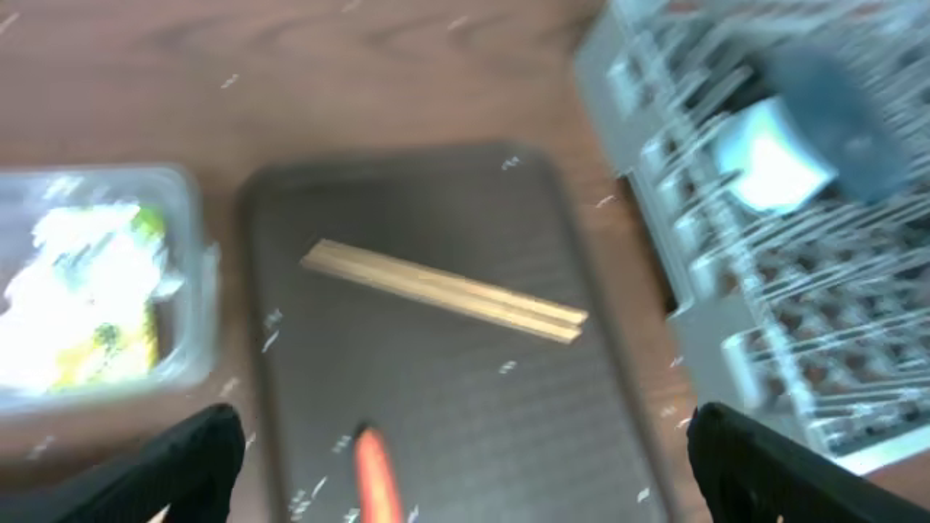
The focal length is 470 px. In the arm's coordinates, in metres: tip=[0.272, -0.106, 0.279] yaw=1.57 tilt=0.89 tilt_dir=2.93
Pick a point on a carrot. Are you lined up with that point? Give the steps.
Carrot: at (375, 480)
Spot straight below the gripper: (373, 454)
Error right in the image ~ 0.003 m
Error up in the image ~ -0.017 m
Image right, in the arm's axes = (cos(yaw), sin(yaw)) = (cos(1.57), sin(1.57)) = (0.001, 1.000)
Image up, in the arm's axes = (-sin(yaw), cos(yaw)) = (-1.000, 0.001)
Move = error right * image right + error up * image up = 0.003 * (0.001, 1.000) + (-0.017) * (-1.000, 0.001) = (0.017, 0.003) m
New position = tip + move = (0.272, -0.106) + (0.017, 0.003) = (0.289, -0.103) m
Length of the move = sqrt(0.017**2 + 0.003**2) = 0.017 m
Lined up (within 0.02 m)? 0.017 < 0.02, so yes
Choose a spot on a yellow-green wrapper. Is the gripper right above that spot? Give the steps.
Yellow-green wrapper: at (125, 334)
Spot straight below the gripper: (373, 454)
Error right in the image ~ -0.177 m
Error up in the image ~ 0.074 m
Image right, in the arm's axes = (cos(yaw), sin(yaw)) = (cos(1.57), sin(1.57)) = (0.001, 1.000)
Image up, in the arm's axes = (-sin(yaw), cos(yaw)) = (-1.000, 0.001)
Move = error right * image right + error up * image up = -0.177 * (0.001, 1.000) + 0.074 * (-1.000, 0.001) = (-0.074, -0.177) m
New position = tip + move = (0.272, -0.106) + (-0.074, -0.177) = (0.198, -0.283) m
Length of the move = sqrt((-0.074)**2 + (-0.177)**2) = 0.192 m
Lined up (within 0.02 m)? 0.192 >= 0.02, so no
